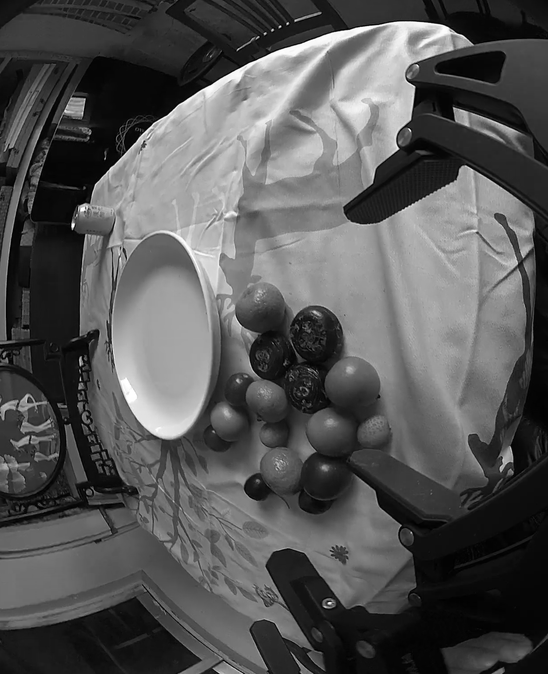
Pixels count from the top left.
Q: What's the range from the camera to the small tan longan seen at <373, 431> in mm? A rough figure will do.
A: 167
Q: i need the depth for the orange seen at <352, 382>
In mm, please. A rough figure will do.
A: 169
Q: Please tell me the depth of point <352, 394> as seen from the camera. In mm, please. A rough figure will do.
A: 169
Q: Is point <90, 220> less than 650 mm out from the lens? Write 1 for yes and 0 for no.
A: 1
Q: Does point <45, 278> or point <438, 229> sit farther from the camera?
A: point <45, 278>
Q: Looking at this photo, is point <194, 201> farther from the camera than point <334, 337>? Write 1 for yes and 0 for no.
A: 1
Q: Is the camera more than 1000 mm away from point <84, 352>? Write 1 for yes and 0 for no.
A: 0
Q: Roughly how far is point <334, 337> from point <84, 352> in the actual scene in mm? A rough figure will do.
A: 636
